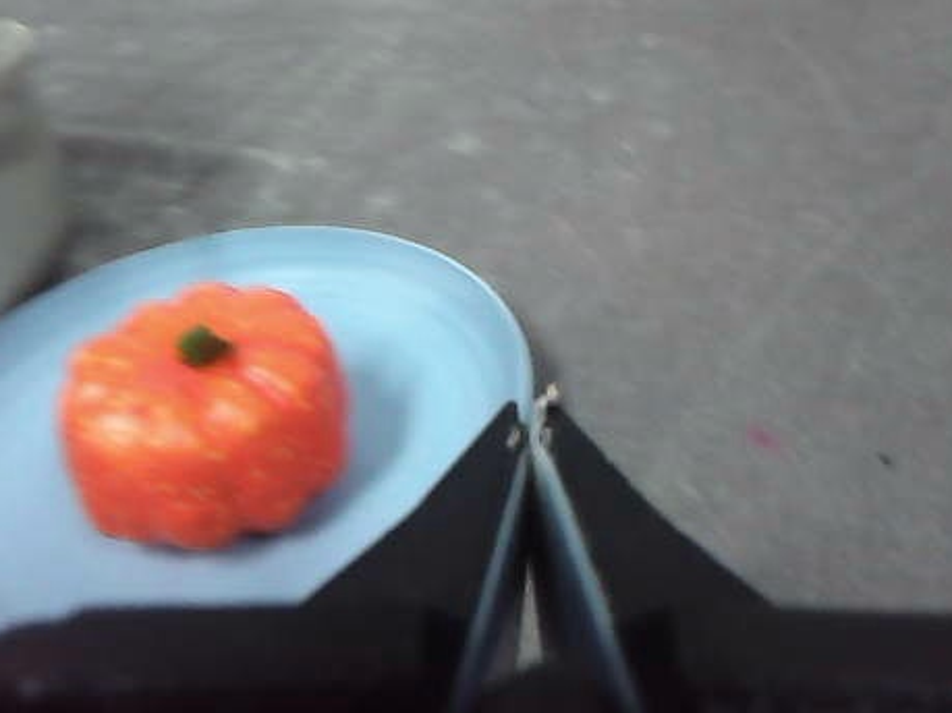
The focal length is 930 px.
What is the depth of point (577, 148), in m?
0.469
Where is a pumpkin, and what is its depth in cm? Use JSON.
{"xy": [204, 413], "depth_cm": 24.7}
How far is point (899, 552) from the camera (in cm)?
26.1
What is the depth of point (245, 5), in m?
0.685
